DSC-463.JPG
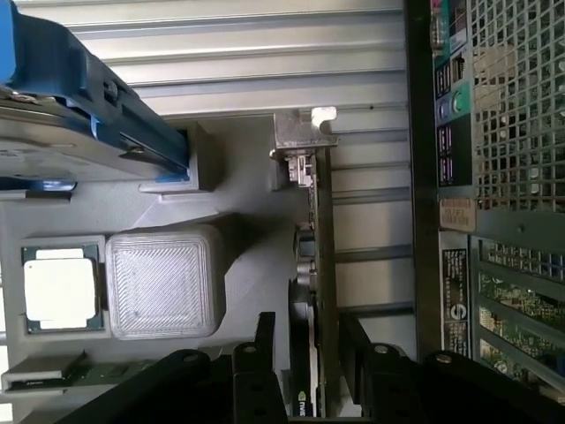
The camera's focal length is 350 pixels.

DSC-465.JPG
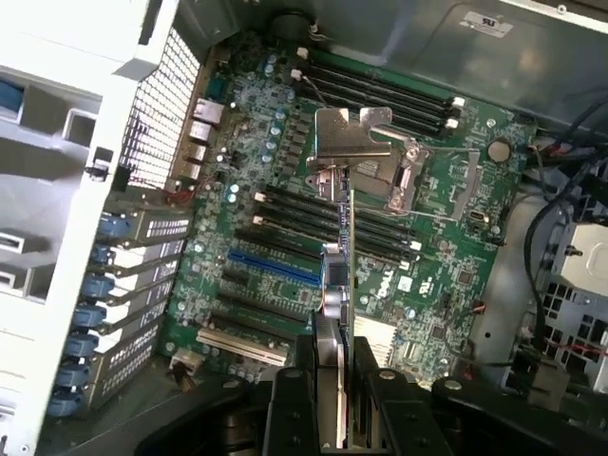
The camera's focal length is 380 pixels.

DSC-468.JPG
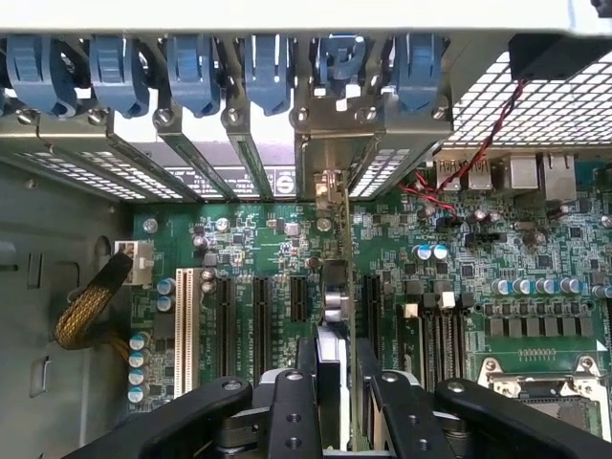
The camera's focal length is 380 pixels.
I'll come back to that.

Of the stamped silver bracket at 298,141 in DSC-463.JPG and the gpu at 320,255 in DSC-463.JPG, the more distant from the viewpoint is the gpu.
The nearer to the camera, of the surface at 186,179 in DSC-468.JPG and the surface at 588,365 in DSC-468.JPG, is the surface at 186,179 in DSC-468.JPG.
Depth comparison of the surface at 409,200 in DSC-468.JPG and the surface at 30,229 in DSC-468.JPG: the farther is the surface at 409,200 in DSC-468.JPG.
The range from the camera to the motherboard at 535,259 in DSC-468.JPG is 22 cm.
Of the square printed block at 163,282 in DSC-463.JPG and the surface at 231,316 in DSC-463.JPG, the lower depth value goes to the square printed block at 163,282 in DSC-463.JPG.
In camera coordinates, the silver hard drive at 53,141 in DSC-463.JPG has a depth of 11 cm.
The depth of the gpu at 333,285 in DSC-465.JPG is 15 cm.
